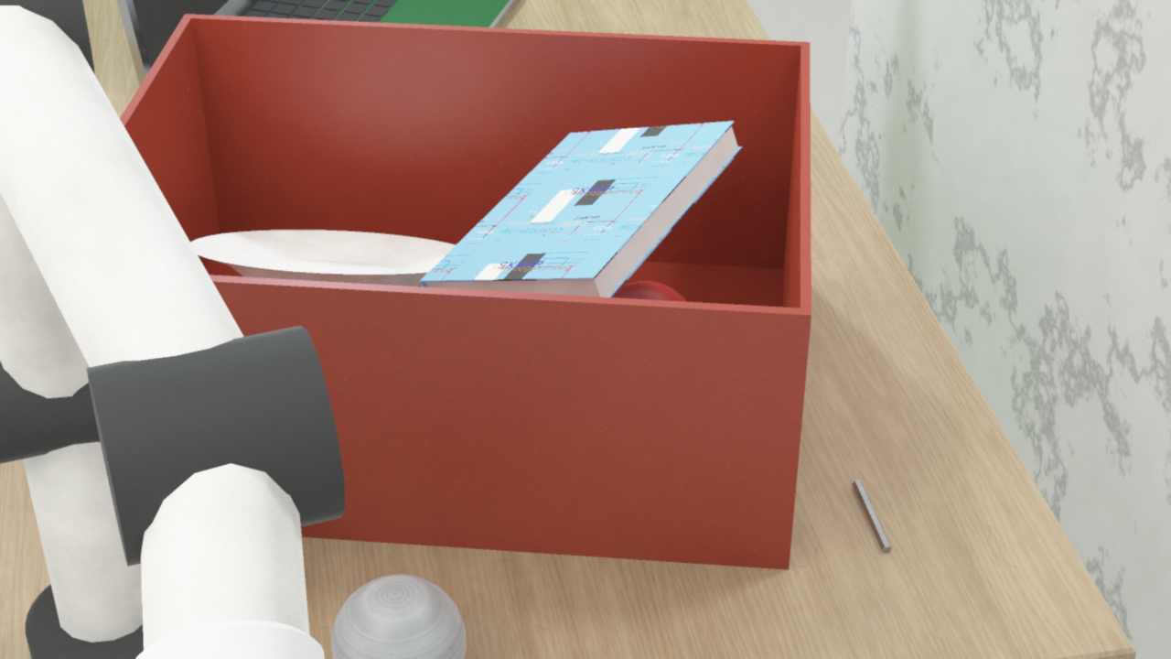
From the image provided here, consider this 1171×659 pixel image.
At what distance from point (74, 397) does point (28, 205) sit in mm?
232

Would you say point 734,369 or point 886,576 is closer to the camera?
point 734,369

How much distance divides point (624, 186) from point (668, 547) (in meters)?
0.205

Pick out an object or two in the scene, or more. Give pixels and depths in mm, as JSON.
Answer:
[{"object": "book", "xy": [589, 211], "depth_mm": 1024}]

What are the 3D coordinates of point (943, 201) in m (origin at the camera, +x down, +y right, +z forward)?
(-0.121, 0.339, 1.736)

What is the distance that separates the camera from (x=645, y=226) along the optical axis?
0.994 meters

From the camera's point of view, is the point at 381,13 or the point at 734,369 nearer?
the point at 734,369

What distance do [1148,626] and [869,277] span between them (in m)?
0.385

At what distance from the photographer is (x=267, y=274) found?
3.433 feet

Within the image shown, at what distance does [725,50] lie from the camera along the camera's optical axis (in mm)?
1153

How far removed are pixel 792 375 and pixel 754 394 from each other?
23mm

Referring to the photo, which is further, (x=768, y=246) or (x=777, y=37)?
(x=777, y=37)

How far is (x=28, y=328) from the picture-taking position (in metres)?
0.776

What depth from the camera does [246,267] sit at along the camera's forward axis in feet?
3.404

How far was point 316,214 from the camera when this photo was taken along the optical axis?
1254 mm

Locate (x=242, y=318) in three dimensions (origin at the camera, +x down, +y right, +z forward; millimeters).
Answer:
(-6, -176, 941)

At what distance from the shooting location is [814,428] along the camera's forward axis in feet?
3.628

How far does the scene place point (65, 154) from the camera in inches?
23.83
